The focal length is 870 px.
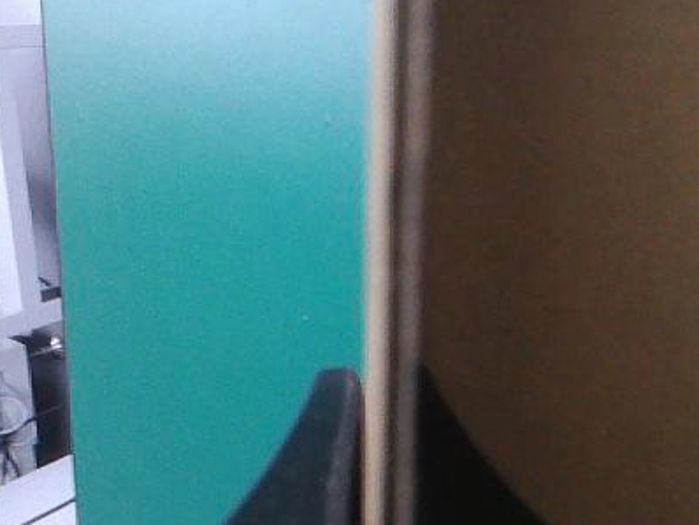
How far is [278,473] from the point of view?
3.60 inches

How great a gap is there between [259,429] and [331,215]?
0.11 m

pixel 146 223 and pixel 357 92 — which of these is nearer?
pixel 357 92

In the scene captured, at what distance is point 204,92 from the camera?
13.07 inches

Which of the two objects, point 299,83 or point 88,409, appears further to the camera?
point 88,409

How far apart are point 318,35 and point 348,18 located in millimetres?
14

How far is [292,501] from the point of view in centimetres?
8.6

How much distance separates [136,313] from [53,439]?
1.76 metres

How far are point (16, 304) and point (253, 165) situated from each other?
161.1cm

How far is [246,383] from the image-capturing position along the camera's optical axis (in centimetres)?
36.0

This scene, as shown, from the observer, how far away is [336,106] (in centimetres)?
29.2

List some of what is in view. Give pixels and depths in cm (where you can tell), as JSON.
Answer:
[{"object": "box", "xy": [652, 178]}, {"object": "cover", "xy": [215, 178], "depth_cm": 34.1}]

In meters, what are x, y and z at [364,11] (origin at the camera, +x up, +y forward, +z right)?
(0.081, 0.274, 0.005)

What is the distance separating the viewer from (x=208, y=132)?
33.6 cm

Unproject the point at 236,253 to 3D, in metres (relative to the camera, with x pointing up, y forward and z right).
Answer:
(0.004, 0.344, -0.045)

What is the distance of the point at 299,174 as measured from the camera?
0.31 metres

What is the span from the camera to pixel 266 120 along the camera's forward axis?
0.31m

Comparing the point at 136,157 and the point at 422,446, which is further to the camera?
the point at 136,157
